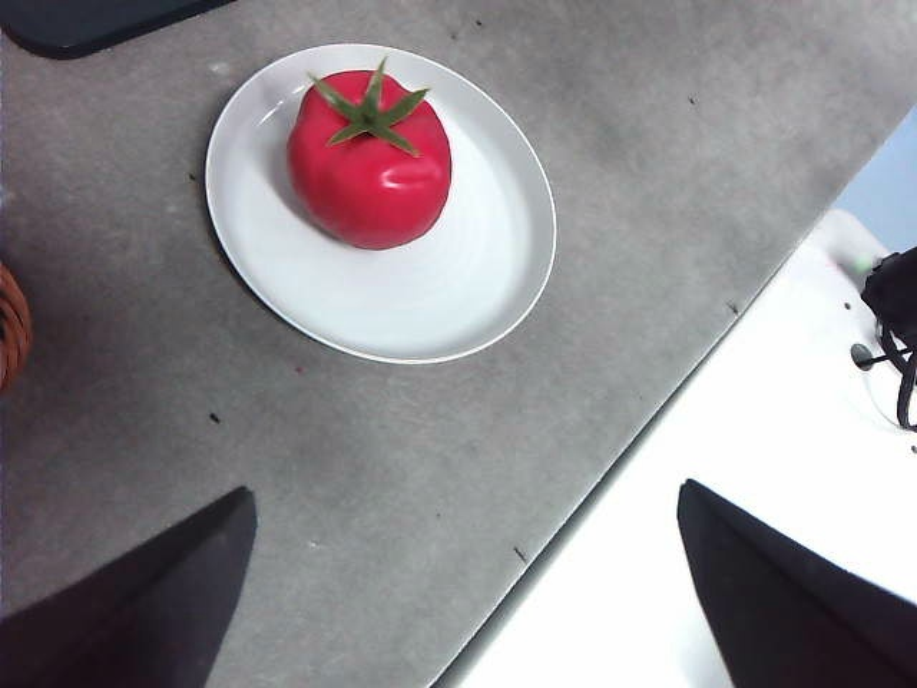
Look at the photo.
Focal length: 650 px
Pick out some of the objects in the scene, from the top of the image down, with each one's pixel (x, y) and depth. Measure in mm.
red tomato: [370, 161], 296 mm
white plate: [457, 290], 356 mm
brown wicker basket: [16, 331], 223 mm

